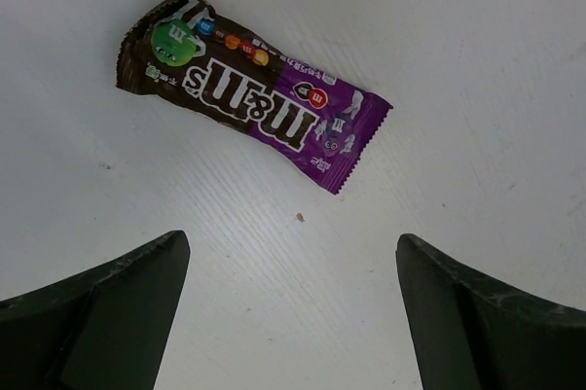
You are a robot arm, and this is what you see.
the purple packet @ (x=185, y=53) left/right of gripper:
left
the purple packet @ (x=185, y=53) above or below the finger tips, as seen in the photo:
above
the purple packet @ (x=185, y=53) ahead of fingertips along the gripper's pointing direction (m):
0.085
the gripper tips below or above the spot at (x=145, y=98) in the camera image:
below
